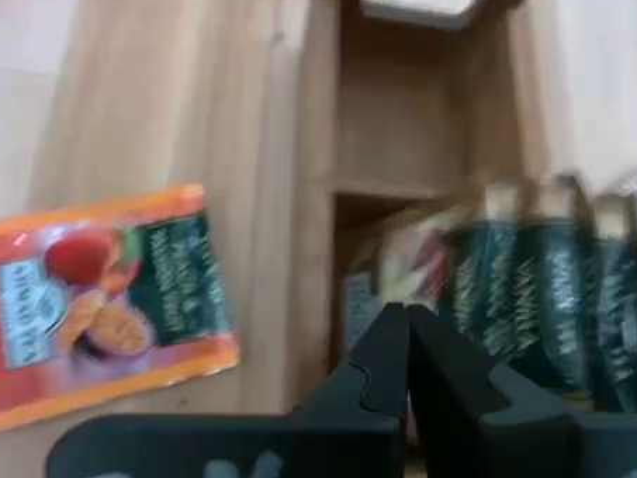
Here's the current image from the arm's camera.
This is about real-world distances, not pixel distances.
Question: Report the point-to-point distance between the spot at pixel (142, 231) and the spot at pixel (630, 208).
Answer: 147 millimetres

Question: Which is at a greater distance from the camera, the spot at pixel (86, 177) or the spot at pixel (356, 315)?
Answer: the spot at pixel (86, 177)

Question: i need the depth for the spot at pixel (630, 208)
Answer: 104 millimetres

Question: Could you estimate how far the spot at pixel (627, 364) is from the camera?
Answer: 95 millimetres

Question: For this image, determine the depth of the spot at pixel (515, 193).
Answer: 109 millimetres

Question: camera to the spot at pixel (142, 231) distance pls
Answer: 161 millimetres

Question: How far from the camera would you say the spot at pixel (371, 27) is?
Answer: 168 millimetres

